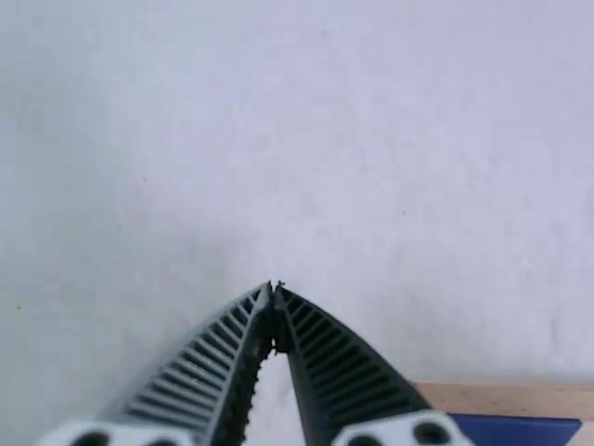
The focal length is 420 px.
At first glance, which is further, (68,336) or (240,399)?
(68,336)

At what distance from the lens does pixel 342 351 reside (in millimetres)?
97

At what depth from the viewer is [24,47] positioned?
0.568ft

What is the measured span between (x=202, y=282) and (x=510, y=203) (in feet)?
0.406

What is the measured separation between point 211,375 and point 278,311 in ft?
0.098

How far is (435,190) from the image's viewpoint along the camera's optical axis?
0.167 m

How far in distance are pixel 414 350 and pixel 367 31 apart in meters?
0.133

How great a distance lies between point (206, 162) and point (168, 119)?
24mm

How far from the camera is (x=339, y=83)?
17.5 cm

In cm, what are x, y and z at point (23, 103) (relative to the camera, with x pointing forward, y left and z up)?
(16.8, 10.9, 4.8)

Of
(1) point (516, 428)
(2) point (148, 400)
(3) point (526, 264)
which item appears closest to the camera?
(2) point (148, 400)

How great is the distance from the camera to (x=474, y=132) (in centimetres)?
17.3

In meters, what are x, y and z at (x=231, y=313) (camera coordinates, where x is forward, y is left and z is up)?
(0.113, 0.018, -0.024)

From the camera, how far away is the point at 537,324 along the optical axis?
0.157 metres

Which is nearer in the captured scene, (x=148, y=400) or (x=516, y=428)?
(x=148, y=400)

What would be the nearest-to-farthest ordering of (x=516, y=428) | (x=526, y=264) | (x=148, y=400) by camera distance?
(x=148, y=400) < (x=516, y=428) < (x=526, y=264)

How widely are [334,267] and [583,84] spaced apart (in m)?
0.134

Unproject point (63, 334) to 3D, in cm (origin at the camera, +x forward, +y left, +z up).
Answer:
(15.0, 8.3, -3.9)

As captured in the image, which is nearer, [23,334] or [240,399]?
[240,399]

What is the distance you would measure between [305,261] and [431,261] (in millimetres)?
48

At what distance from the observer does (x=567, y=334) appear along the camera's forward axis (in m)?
0.157

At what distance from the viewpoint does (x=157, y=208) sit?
16.1 centimetres

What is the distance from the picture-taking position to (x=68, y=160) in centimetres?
16.4
